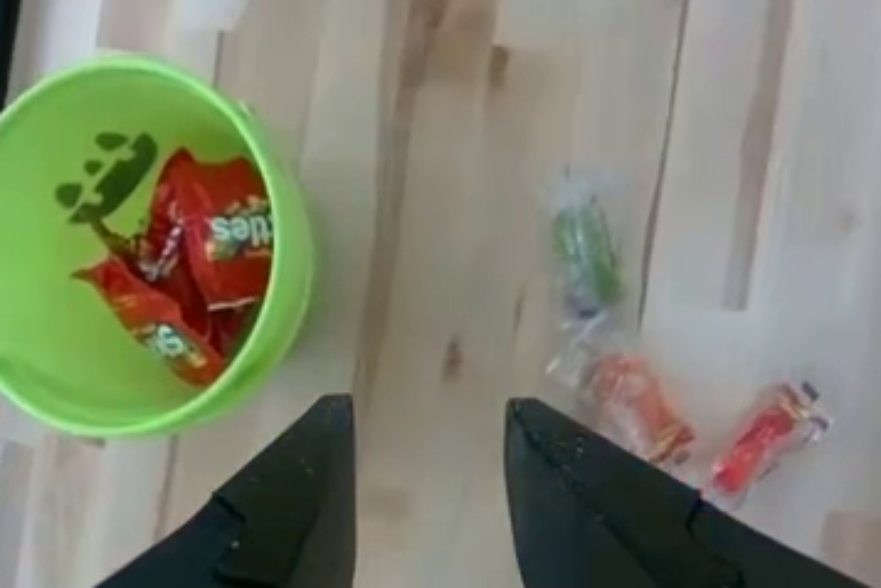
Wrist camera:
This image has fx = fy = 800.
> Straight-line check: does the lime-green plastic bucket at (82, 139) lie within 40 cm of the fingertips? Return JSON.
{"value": true}
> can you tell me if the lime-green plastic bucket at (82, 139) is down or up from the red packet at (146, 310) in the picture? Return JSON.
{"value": "up"}
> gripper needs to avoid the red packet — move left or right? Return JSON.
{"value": "right"}
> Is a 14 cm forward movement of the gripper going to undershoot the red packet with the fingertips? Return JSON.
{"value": true}
